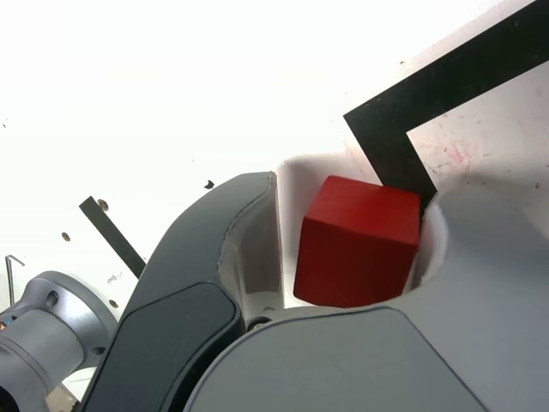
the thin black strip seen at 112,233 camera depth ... 9.2 in.
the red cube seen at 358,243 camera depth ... 4.4 in.
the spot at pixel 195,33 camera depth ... 5.7 in.
